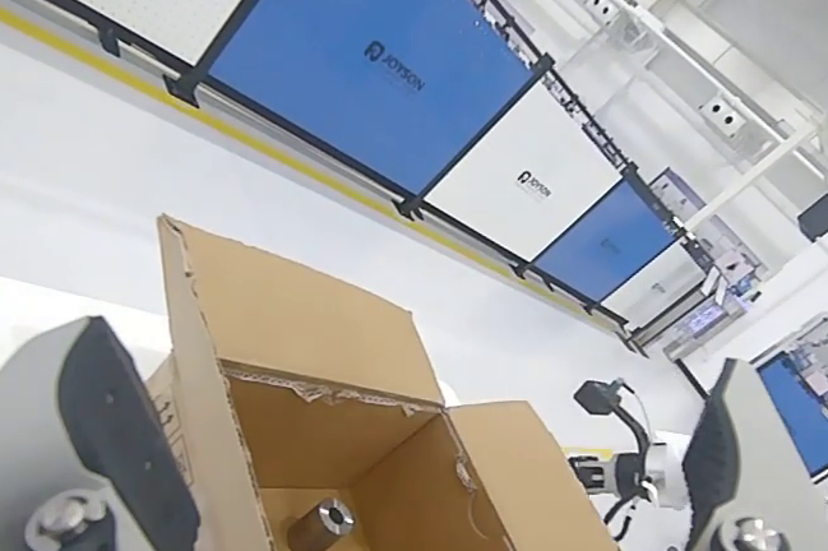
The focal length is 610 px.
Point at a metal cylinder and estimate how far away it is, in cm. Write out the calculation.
Position in the image: (329, 521)
Edge pixels: (291, 550), (347, 507)
Apparent size = √((347 - 291)² + (550 - 507)²) = 71 px
Real size ≈ 6.5 cm
Depth = focal length · real size / apparent size = 610 · 6.5 / 71 = 55.8 cm
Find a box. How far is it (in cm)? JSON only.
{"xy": [295, 390], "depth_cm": 48.0}
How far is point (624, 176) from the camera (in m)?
3.985
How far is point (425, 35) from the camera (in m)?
2.726
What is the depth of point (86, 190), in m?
1.703
